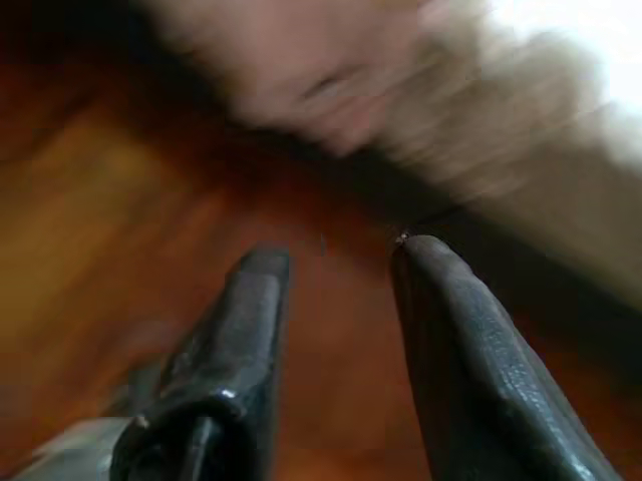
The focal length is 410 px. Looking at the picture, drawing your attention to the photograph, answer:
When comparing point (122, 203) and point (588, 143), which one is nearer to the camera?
point (588, 143)

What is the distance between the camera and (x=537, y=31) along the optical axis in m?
0.378

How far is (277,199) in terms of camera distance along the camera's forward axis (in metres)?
0.835

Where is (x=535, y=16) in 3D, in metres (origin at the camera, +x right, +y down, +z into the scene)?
(0.210, -0.209, 0.377)

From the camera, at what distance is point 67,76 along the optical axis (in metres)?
0.847

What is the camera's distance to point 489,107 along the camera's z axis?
16.05 inches

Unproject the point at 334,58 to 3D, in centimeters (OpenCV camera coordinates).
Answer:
(2.1, -19.1, 42.8)

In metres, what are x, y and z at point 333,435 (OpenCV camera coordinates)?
(0.035, 0.382, 0.759)

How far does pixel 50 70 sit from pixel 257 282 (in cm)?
101.0

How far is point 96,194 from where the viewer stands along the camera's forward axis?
832 mm

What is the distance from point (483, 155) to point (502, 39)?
13.1 cm

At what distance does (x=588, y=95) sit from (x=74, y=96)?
0.917 meters

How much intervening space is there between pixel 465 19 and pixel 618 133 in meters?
0.202

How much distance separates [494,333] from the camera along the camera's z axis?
6.0 cm

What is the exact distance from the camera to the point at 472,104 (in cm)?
41.0

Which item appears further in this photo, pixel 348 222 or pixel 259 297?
pixel 348 222

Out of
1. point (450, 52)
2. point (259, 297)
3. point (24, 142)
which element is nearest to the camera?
point (259, 297)

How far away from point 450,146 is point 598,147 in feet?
0.488

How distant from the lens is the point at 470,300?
65 millimetres

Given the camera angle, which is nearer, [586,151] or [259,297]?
[259,297]

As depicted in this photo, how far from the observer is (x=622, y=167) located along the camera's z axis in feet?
1.382

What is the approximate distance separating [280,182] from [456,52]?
51.2cm

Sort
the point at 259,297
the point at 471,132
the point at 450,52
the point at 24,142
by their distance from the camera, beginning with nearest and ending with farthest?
the point at 259,297
the point at 450,52
the point at 471,132
the point at 24,142
